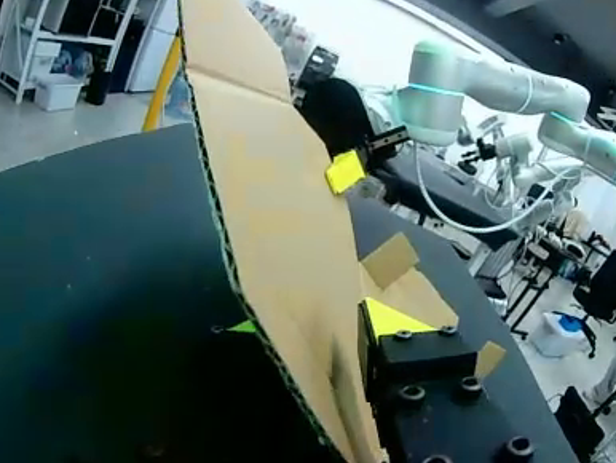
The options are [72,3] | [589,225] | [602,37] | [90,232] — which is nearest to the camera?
[90,232]

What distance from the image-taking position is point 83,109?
2.383 m

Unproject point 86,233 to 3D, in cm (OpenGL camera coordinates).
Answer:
(-20.5, -1.1, -26.5)

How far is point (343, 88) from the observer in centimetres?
33.9

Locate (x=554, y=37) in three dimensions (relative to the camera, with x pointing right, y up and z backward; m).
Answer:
(3.600, 2.690, -3.314)

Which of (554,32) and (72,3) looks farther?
(554,32)

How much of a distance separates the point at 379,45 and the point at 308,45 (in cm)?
102.0

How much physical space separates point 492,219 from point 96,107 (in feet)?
10.617

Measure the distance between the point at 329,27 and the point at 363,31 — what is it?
49.1 centimetres

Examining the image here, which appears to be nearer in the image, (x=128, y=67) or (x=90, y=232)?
(x=90, y=232)

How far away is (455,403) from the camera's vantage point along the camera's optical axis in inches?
2.65

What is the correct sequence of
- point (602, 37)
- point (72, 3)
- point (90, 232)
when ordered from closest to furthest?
point (90, 232)
point (72, 3)
point (602, 37)

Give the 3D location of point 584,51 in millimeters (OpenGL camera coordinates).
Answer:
(3988, 2410, -3089)

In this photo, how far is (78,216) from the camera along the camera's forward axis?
0.277 meters

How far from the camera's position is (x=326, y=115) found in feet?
1.140

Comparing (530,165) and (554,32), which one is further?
(554,32)

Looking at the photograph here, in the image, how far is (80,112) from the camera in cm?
230.9

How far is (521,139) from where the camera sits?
127.1cm

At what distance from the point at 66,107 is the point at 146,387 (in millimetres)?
2972

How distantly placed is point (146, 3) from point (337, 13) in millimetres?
2701

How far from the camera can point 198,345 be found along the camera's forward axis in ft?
0.755

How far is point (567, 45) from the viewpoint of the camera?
328.0cm

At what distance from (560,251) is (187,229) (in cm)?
222.1
